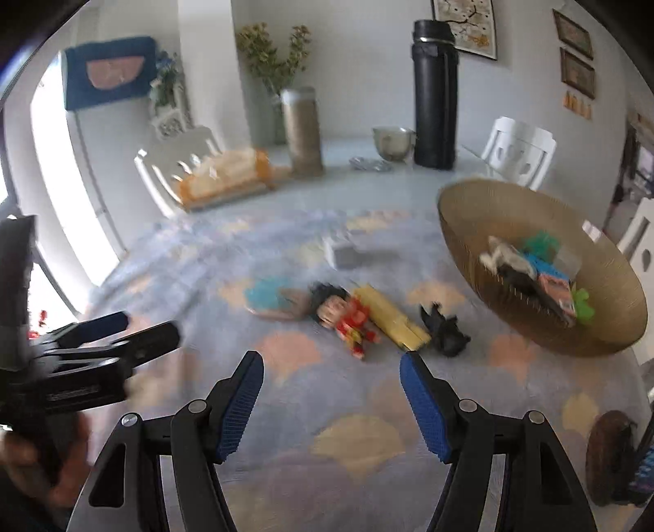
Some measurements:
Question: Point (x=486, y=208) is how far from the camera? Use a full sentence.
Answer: In camera coordinates, point (x=486, y=208) has a depth of 0.267 m.

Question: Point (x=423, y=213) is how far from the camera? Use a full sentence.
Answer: In camera coordinates, point (x=423, y=213) has a depth of 0.339 m.

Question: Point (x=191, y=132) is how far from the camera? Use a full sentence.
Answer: In camera coordinates, point (x=191, y=132) has a depth of 0.612 m.

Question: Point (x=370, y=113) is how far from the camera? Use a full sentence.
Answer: In camera coordinates, point (x=370, y=113) has a depth of 0.794 m.

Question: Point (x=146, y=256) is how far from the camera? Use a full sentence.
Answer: In camera coordinates, point (x=146, y=256) has a depth of 0.326 m.

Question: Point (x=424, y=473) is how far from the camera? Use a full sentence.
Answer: In camera coordinates, point (x=424, y=473) has a depth of 0.117 m.

